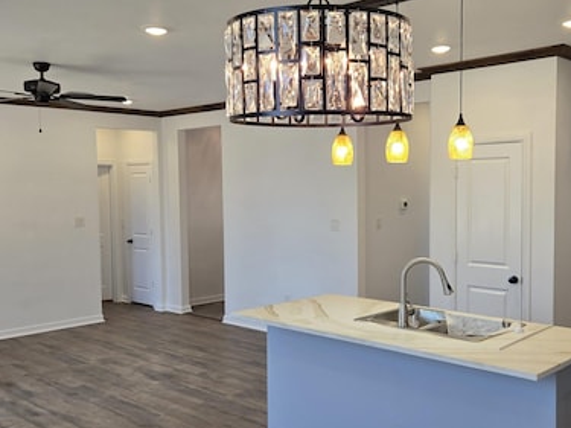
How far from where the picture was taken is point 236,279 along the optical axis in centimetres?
748

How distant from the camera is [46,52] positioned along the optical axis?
4830mm

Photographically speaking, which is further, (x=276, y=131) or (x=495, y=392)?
(x=276, y=131)

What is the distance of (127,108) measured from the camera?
808 cm

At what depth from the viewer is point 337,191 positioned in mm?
6270

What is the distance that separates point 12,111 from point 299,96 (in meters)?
6.34

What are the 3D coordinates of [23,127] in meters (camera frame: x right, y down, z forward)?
(-2.89, -0.96, 7.36)

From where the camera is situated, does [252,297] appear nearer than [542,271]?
No

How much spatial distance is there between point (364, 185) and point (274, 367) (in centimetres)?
268

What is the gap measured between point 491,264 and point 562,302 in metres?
0.61

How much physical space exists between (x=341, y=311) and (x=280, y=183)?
10.7 ft

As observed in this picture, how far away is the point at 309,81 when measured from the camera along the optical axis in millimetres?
1737

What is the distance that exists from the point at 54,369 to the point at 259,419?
2424 millimetres

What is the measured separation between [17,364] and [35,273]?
1.57 metres

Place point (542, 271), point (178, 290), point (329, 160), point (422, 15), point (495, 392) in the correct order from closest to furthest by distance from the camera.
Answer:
point (495, 392), point (422, 15), point (542, 271), point (329, 160), point (178, 290)

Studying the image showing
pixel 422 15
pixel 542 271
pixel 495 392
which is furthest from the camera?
pixel 542 271

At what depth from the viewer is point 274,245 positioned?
23.0ft

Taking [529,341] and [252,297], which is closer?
[529,341]

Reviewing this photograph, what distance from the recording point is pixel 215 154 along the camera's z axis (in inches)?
355

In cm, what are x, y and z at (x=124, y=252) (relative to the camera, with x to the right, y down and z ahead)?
(-229, 55, 933)

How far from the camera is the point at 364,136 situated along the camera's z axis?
616 cm

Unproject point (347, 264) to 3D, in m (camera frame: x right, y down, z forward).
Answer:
(0.62, 0.49, 6.20)

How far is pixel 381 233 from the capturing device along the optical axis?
639 cm
